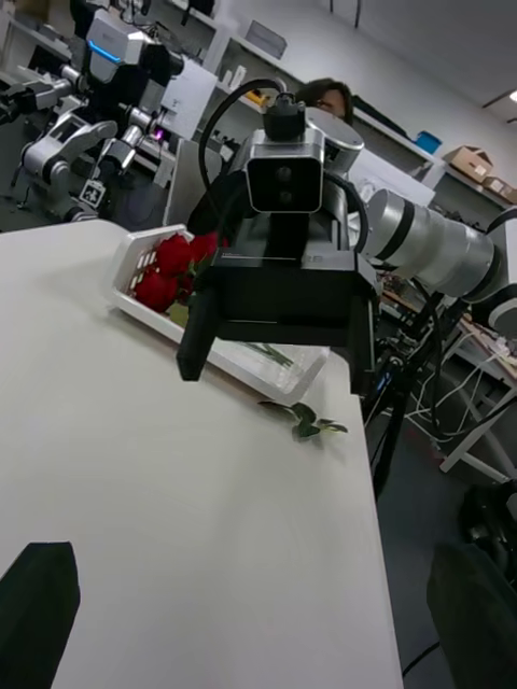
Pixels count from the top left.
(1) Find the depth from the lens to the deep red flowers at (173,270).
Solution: Somewhere near 0.723 m.
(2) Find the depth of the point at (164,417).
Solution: Somewhere near 0.529 m.
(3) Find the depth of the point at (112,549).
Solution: Somewhere near 0.351 m.
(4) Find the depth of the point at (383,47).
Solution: Somewhere near 4.849 m.
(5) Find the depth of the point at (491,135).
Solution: Somewhere near 4.917 m.
